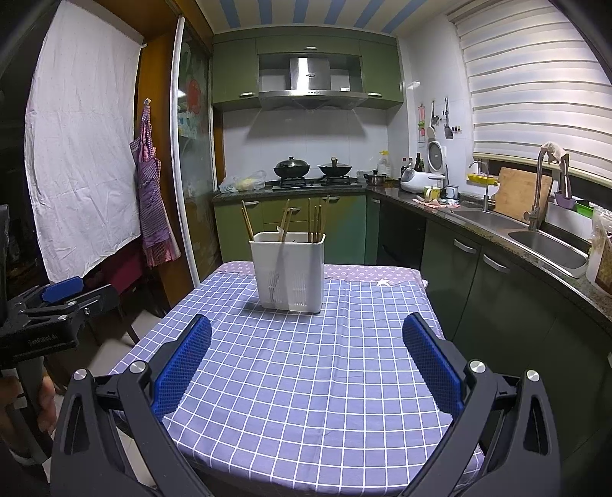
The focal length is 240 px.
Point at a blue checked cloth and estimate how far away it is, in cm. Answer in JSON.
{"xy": [294, 402], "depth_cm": 28.5}
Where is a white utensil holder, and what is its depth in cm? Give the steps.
Location: (290, 276)
Opposite edges: (254, 271), (323, 273)
Size in the image = √((323 - 254)² + (273 - 271)²) = 69 px
Actual size ≈ 14.1 cm
Depth = focal length · actual size / size in the image = 240 · 14.1 / 69 = 49.0 cm
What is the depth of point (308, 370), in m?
0.344
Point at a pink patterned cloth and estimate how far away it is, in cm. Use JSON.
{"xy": [394, 275], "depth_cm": 62.7}
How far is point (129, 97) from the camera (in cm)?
91.1
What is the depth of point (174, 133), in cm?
107.4
